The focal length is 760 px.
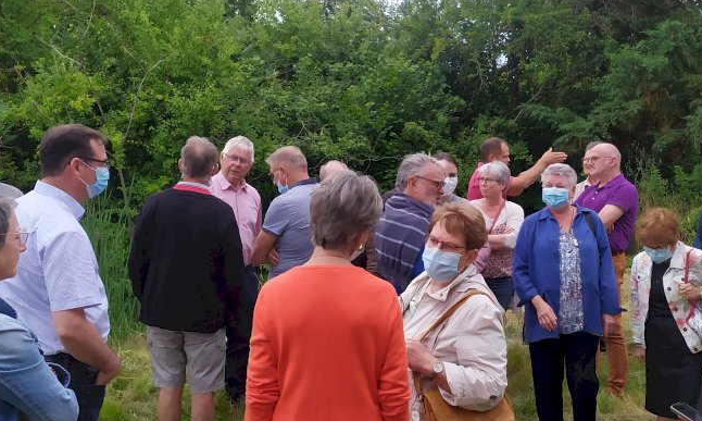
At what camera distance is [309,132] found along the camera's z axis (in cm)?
1188

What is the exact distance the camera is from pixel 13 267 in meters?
2.32

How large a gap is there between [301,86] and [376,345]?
1065 cm

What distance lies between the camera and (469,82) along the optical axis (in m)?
14.8

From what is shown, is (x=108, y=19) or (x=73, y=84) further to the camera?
(x=108, y=19)

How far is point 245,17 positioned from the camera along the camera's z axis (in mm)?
15697

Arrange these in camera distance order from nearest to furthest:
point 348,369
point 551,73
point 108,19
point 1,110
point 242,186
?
point 348,369, point 242,186, point 1,110, point 108,19, point 551,73

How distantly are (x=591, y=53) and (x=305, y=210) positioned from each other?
10.9 meters

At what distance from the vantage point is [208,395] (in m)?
4.42

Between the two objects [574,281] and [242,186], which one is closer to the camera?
[574,281]

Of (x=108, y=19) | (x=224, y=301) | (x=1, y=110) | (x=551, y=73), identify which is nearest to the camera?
(x=224, y=301)

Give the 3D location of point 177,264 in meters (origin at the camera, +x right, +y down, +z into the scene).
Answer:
(-0.94, 0.29, 4.17)

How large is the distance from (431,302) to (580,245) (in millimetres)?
1950

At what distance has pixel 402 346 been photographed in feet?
7.84

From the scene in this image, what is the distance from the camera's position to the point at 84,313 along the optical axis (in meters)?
2.84

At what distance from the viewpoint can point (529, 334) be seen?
4.71 meters

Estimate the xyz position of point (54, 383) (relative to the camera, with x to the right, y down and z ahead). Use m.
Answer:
(-0.84, 0.49, 2.21)

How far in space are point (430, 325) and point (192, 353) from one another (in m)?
1.89

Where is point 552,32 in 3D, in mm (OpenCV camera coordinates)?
(3751, -3315, 13986)

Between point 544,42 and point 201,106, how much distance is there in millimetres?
6999

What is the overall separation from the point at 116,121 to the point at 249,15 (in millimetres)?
6865

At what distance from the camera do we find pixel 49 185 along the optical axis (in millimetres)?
2974
